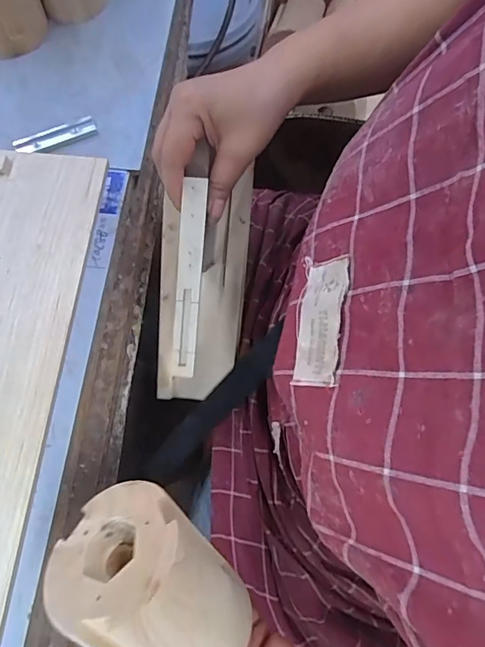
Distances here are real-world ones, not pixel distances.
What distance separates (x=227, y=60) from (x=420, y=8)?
691 millimetres

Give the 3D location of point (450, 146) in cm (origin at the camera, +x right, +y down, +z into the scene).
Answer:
(8.2, -7.1, 18.7)

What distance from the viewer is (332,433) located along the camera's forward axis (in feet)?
0.669

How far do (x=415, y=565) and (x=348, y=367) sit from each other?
8.1cm

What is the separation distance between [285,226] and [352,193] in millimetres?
242

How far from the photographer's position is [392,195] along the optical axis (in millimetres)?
212

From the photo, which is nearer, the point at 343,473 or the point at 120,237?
the point at 343,473

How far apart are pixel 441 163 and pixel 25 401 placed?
0.294 metres

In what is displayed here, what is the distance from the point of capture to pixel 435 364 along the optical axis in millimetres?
178

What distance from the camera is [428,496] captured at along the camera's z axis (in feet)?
0.528

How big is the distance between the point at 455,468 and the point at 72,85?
0.469 meters

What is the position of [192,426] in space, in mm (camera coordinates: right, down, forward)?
(-42, 84, 364)

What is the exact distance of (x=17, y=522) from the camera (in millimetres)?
287

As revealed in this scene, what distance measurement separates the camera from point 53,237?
35.6 centimetres

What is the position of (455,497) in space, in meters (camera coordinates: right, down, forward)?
(0.069, 0.057, 0.153)

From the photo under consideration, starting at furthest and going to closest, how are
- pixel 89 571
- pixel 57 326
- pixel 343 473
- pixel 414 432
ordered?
1. pixel 57 326
2. pixel 89 571
3. pixel 343 473
4. pixel 414 432

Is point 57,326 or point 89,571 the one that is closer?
point 89,571

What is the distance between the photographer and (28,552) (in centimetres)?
30.6

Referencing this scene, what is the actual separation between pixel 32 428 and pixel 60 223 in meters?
0.167

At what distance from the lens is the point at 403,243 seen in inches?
7.95

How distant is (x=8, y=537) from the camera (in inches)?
11.18

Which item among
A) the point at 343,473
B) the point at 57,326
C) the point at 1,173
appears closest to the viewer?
the point at 343,473

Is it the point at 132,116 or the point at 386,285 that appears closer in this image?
the point at 386,285
